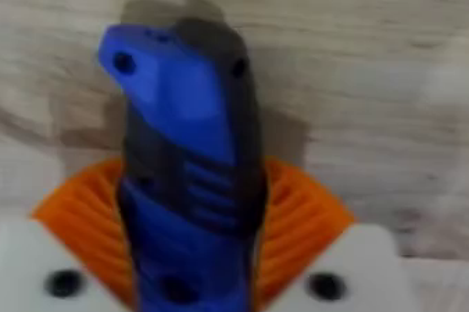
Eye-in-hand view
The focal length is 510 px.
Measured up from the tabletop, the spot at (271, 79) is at 0 cm.
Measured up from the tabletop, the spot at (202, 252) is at 5 cm.
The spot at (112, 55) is 4 cm above the tabletop.
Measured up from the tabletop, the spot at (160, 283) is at 5 cm.
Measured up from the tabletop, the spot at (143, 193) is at 5 cm.
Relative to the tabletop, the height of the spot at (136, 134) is 4 cm.
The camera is 17 cm above the tabletop.
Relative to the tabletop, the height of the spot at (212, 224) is 5 cm.
